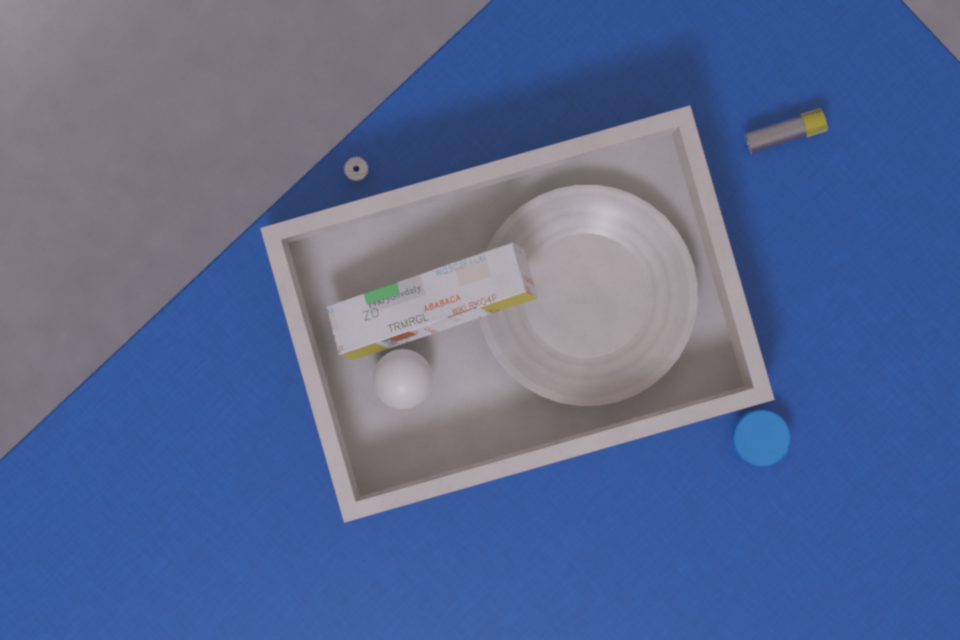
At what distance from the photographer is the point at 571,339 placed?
6.594ft

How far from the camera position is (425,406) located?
6.605ft

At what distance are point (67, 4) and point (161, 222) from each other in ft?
0.917

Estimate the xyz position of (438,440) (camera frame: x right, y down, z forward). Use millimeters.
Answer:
(-37, 106, 2013)

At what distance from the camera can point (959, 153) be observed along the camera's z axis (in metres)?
2.018

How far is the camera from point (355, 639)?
2.014 meters

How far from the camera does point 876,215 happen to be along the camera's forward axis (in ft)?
6.621

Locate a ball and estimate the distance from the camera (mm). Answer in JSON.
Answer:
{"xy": [402, 379], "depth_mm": 1962}

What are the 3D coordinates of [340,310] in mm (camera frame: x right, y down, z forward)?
(-120, -8, 1973)

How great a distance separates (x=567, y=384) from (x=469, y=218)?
0.170 m

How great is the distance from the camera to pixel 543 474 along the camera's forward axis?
2016 millimetres

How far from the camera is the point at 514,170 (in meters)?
1.943

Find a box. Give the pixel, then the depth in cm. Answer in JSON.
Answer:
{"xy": [432, 301], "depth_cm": 194.9}

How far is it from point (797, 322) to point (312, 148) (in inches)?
33.36

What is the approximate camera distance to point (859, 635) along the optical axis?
6.609 ft

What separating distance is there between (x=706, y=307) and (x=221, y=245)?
2.766 feet
